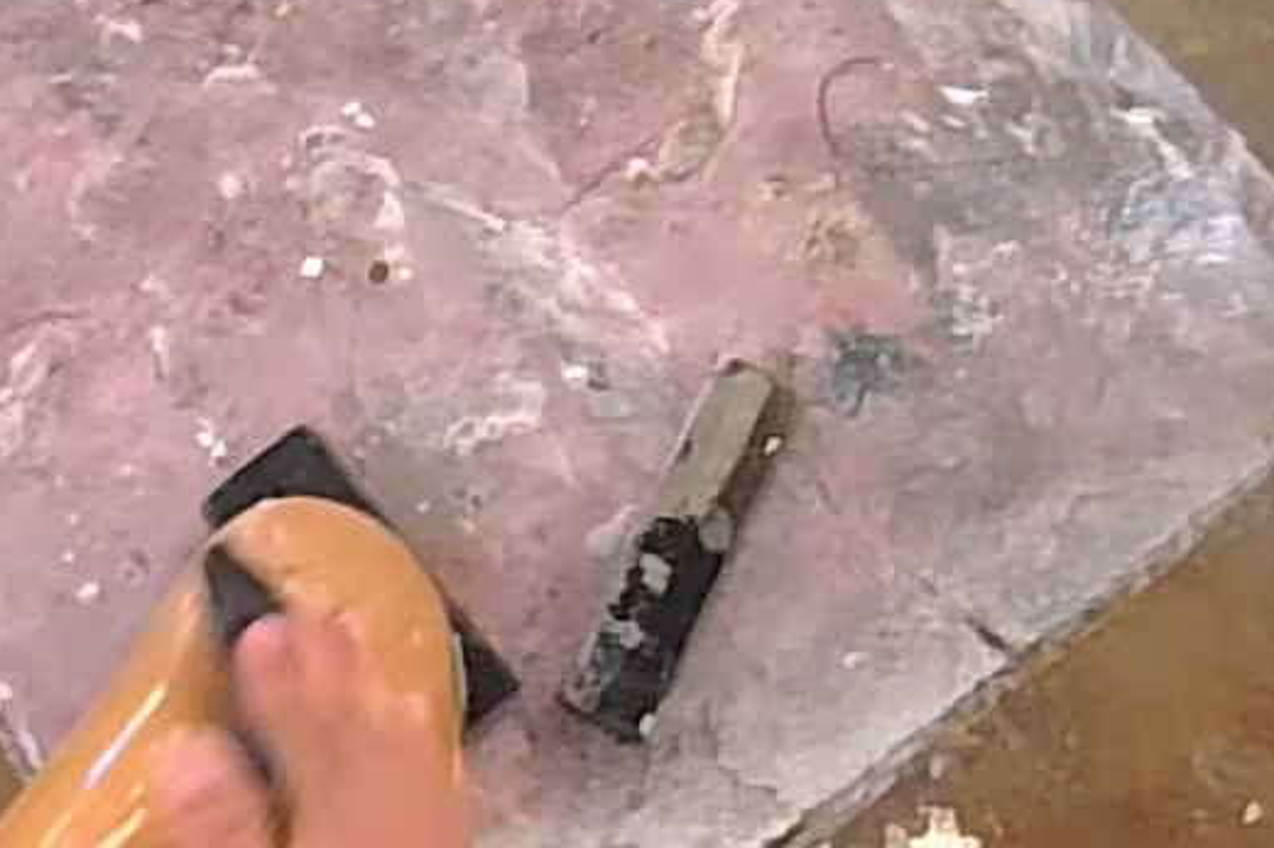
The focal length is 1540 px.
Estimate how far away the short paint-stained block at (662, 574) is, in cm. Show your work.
Opposite edges: (769, 373), (596, 727)
Actual size ≈ 16.3 cm
Size in the image = √((769 − 596)² + (727 − 373)²) = 394 px
Depth = focal length × actual size / size in the image = 1540 × 16.3 / 394 = 63.7 cm
